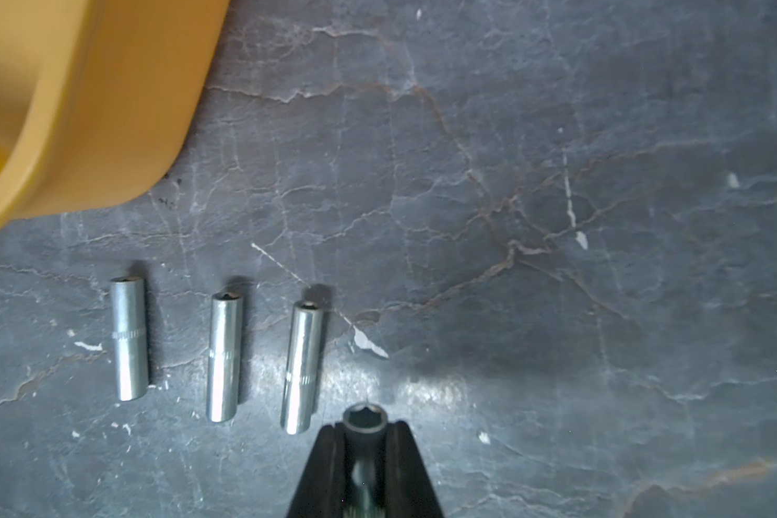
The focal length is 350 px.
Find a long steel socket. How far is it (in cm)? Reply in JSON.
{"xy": [127, 287], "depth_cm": 14.0}
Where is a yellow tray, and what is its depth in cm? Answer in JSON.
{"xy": [82, 58], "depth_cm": 7.4}
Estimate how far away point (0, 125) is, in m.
0.147
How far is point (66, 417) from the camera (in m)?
0.161
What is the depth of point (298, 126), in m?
0.133
